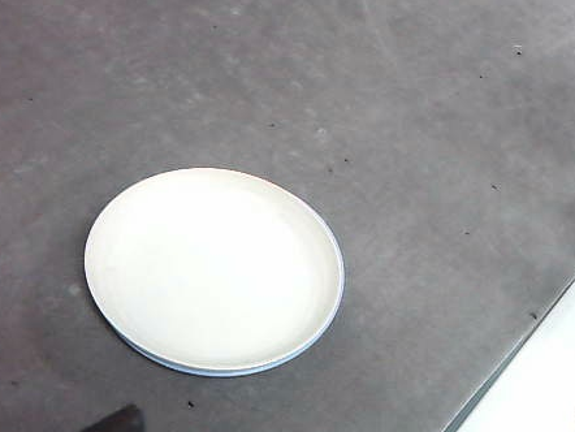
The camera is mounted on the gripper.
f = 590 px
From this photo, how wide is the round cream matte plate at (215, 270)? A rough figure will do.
21 cm.
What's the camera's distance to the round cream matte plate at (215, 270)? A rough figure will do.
51 cm.
